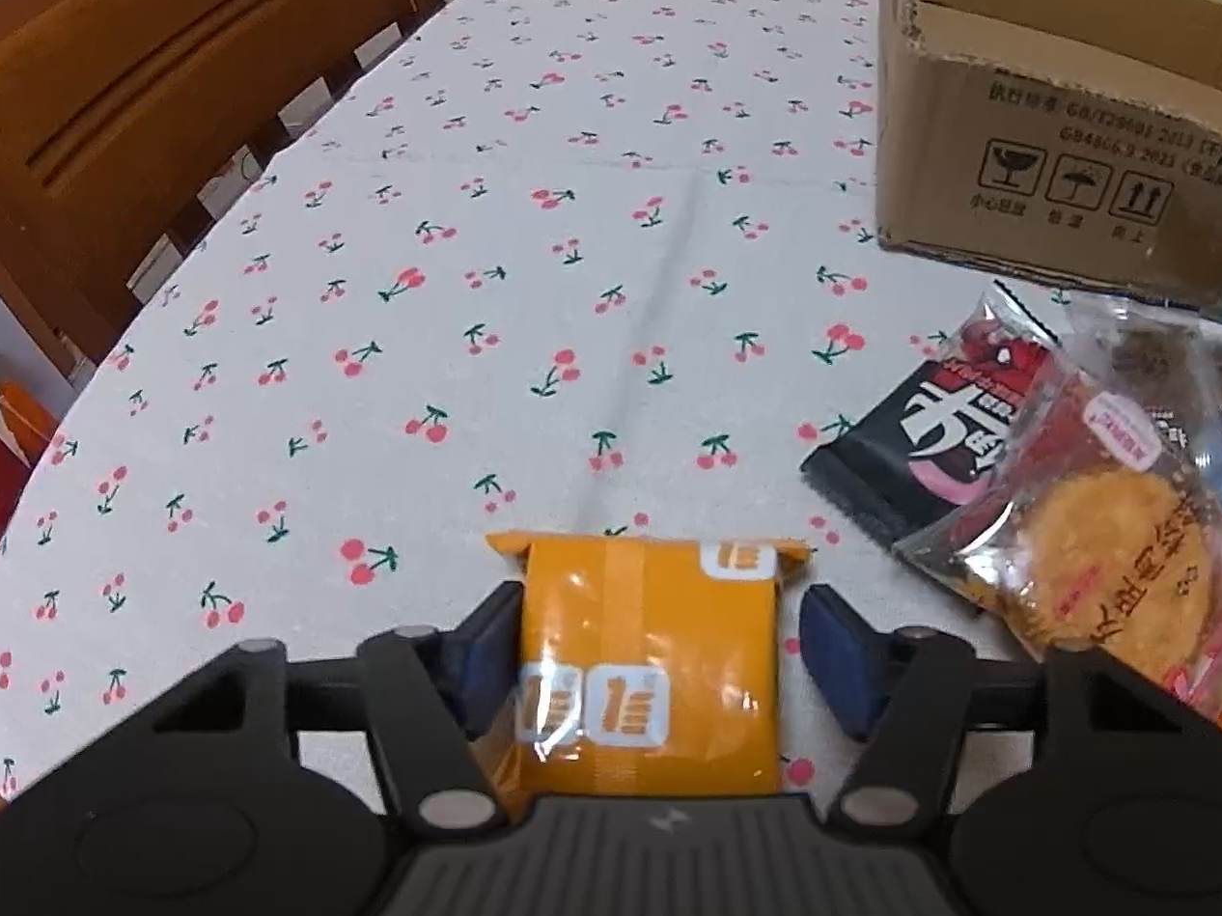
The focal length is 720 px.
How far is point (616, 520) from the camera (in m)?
0.178
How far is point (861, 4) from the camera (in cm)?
38.0
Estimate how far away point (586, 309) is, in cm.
22.1
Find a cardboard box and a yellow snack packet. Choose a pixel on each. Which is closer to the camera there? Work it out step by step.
Cardboard box: at (1081, 121), depth ≈ 17.4 cm
Yellow snack packet: at (647, 687), depth ≈ 12.7 cm
Depths: 12.7 < 17.4
Closer: yellow snack packet
